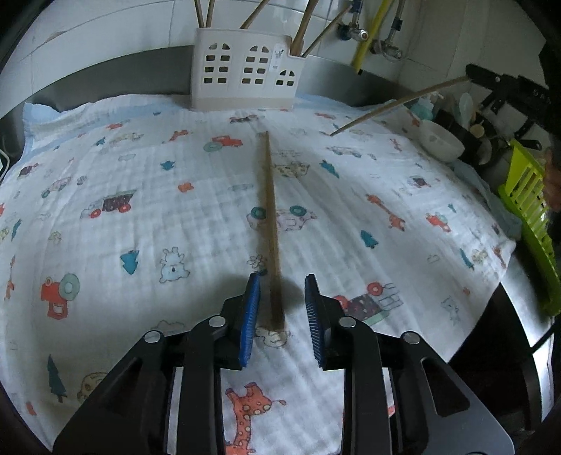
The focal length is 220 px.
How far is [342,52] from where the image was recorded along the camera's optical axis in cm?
39.9

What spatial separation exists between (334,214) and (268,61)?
27.4cm

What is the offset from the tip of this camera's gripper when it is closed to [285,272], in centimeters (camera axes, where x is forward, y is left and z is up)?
(0.7, -0.2, 0.5)

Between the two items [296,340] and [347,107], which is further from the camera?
[347,107]

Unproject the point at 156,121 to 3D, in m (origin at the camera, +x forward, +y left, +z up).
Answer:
(0.254, 0.186, 0.155)

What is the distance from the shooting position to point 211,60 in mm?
237

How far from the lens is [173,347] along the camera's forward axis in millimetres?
66

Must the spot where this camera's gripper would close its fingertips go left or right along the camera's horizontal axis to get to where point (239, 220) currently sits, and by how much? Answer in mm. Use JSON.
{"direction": "left", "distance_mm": 32}

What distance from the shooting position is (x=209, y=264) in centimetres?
13.1

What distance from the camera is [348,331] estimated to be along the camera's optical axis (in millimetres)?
70

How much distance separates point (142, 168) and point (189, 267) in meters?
0.129

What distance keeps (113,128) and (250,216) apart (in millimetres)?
286

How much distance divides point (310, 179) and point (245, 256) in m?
0.110

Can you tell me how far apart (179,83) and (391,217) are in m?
0.414

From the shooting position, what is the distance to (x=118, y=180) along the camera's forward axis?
0.533 feet

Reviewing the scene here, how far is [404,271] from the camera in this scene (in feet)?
0.510

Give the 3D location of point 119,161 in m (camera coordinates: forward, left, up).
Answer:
(0.181, 0.179, 0.072)

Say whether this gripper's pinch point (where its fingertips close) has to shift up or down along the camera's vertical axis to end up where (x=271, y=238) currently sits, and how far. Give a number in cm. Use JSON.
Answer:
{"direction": "up", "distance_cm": 2.6}

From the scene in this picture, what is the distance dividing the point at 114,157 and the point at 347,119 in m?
0.413

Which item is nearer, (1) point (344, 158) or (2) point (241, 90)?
(1) point (344, 158)

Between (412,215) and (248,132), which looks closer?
(412,215)

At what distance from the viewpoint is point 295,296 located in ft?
0.417

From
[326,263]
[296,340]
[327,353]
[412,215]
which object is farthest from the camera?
[412,215]

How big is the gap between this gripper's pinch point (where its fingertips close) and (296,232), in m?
0.045

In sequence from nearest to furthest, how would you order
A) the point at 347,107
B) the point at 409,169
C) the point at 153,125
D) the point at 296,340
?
the point at 296,340
the point at 153,125
the point at 409,169
the point at 347,107

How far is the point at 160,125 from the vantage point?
248mm

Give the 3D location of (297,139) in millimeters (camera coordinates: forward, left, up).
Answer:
(270, -20, 115)
